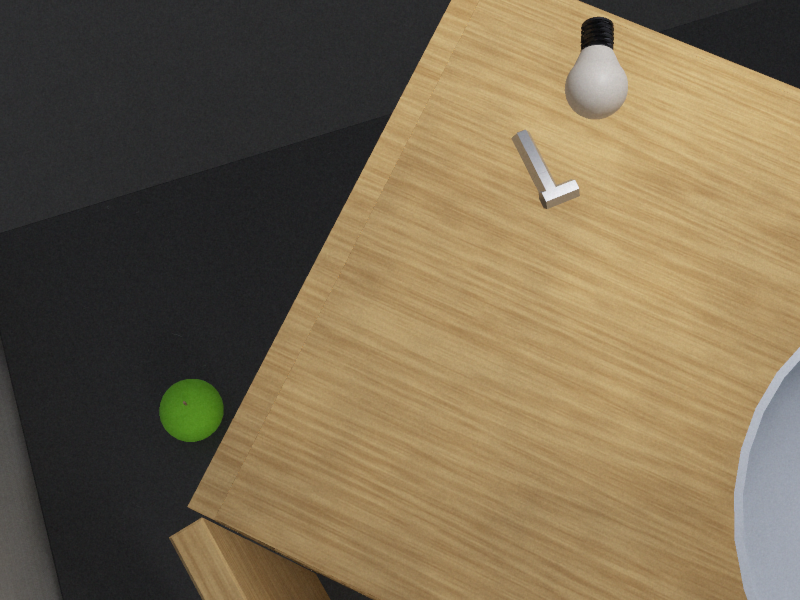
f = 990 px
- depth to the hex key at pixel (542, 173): 0.406 meters
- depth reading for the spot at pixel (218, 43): 2.221 meters
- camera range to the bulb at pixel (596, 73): 0.400 meters
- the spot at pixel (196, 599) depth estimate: 0.962 meters
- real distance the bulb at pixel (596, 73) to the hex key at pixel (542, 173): 0.045 meters
